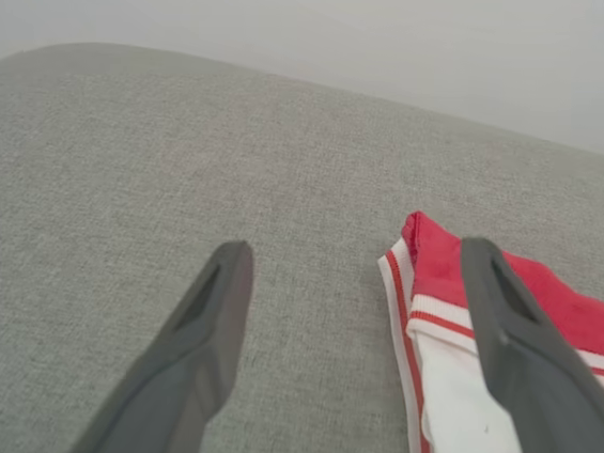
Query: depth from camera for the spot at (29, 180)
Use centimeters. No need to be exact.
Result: The spot at (29, 180) sits about 29 centimeters away.
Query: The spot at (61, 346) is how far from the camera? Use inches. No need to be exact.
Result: Looks like 8 inches.
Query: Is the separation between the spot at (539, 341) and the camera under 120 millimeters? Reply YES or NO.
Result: YES
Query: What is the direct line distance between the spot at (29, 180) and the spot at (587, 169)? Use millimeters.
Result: About 343 millimeters, straight-line.
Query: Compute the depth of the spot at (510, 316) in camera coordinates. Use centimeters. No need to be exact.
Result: The camera is 8 centimeters from the spot at (510, 316).
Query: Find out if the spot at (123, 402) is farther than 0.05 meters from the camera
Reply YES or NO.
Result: YES
